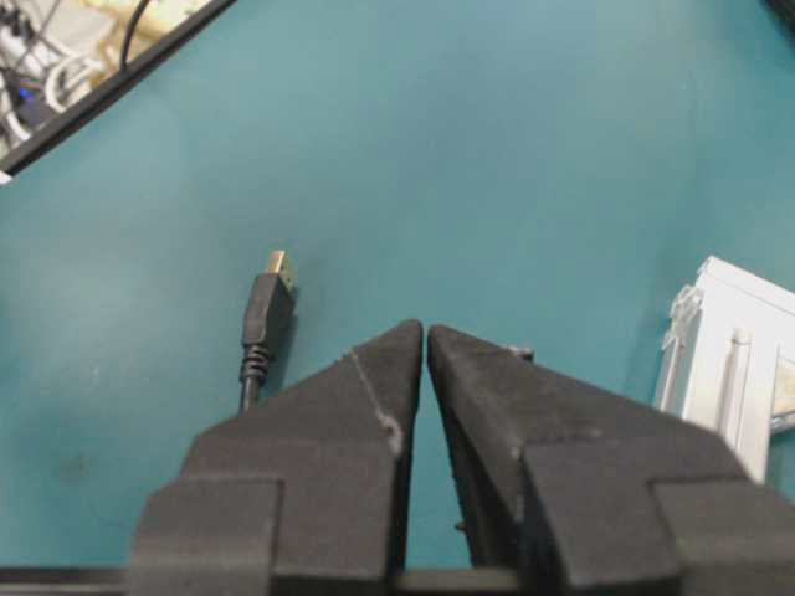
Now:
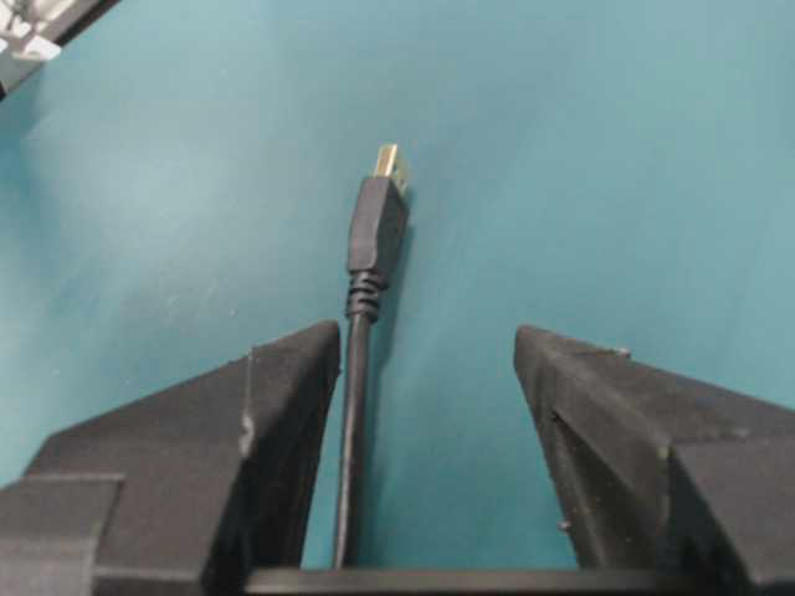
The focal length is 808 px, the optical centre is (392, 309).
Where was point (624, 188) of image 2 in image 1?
[467, 288]
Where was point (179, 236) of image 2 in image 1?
[104, 320]
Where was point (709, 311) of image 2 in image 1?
hidden
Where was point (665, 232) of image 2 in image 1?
[499, 321]
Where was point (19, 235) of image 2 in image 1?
out of view
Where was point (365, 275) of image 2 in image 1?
[256, 347]
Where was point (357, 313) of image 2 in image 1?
[248, 377]
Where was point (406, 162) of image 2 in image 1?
[292, 265]
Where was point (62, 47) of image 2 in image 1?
[13, 176]
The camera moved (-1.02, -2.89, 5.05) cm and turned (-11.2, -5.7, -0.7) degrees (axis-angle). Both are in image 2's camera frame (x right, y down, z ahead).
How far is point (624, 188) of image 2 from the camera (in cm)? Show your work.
In image 1: (467, 288)
Lens distortion: small
Without the rotation = (467, 288) rotated by (11.2, 5.7, 0.7) degrees = (554, 127)
Shift in x = 554 - 624 = -70 px
Pixels from centre = 554 - 392 = 162 px
Depth = (focal length * move right - pixels from centre * move ahead) / shift = (808 * (-1.02) - 162 * 5.05) / (-70) = (-824.16 - 818.1) / (-70) = -1642.26 / (-70) = 23.5 cm
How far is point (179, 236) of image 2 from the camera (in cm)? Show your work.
In image 1: (104, 320)
Lens distortion: small
Without the rotation = (104, 320) rotated by (11.2, 5.7, 0.7) degrees = (189, 159)
Shift in y = 159 - 236 = -77 px
Pixels from centre = 159 - 309 = -150 px
Depth = (focal length * move down - pixels from centre * move ahead) / shift = (808 * (-2.89) - (-150) * 5.05) / (-77) = (-2335.12 - (-757.5)) / (-77) = -1577.62 / (-77) = 20.5 cm
